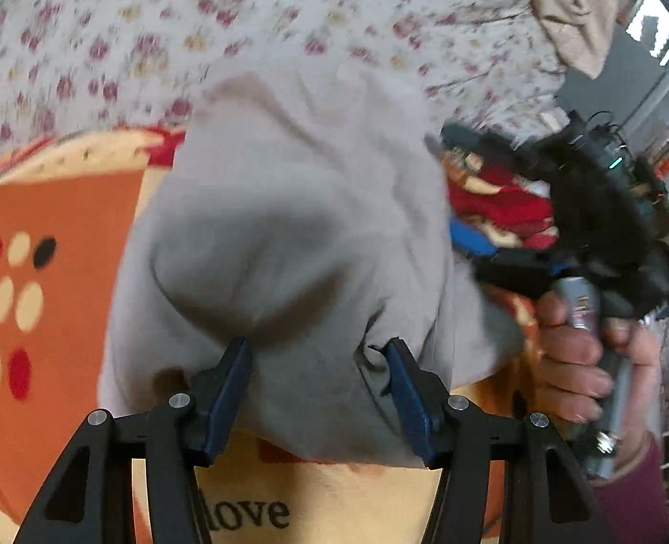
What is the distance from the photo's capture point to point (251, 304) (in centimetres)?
11.8

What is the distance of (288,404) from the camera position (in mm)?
115

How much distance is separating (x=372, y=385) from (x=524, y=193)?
392mm

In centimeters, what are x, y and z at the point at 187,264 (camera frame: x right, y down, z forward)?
(-6.3, -0.3, 11.5)

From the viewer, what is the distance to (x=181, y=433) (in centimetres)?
6.2

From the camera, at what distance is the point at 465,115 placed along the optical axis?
407mm

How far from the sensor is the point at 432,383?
0.089 meters

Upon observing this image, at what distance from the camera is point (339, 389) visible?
0.384ft

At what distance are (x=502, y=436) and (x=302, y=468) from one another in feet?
0.408

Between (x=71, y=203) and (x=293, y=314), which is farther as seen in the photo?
(x=71, y=203)

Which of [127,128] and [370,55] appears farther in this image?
[370,55]

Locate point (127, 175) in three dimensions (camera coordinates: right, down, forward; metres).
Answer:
(-0.204, -0.097, 0.228)

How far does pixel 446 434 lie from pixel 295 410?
0.068 metres

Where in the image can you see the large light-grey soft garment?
(283, 231)

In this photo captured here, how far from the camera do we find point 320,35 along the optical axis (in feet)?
0.909

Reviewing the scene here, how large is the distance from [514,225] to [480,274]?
0.201 m

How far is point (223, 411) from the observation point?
0.251ft

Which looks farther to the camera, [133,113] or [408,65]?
[408,65]
